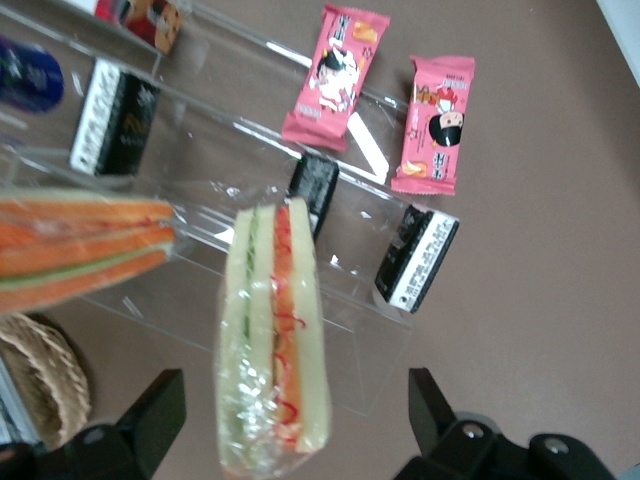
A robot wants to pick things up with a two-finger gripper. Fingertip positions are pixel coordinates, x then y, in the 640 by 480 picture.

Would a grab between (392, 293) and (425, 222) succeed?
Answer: No

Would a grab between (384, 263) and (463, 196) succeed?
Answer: No

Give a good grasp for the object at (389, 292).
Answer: [[371, 249], [445, 267]]

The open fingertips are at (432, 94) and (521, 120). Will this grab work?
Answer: No

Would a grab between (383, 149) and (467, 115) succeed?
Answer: Yes

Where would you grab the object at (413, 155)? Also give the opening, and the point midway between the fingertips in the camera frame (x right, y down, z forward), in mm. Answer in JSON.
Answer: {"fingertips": [[380, 115], [469, 143]], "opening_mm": 88, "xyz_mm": [94, -103, 357]}

